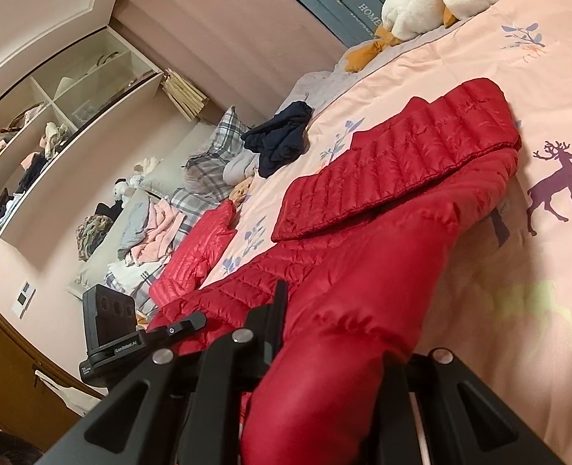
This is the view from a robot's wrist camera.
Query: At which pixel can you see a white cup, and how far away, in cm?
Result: There isn't a white cup in this view.
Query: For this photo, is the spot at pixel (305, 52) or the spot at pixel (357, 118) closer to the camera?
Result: The spot at pixel (357, 118), it seems.
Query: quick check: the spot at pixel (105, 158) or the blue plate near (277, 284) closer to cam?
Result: This photo doesn't show any blue plate.
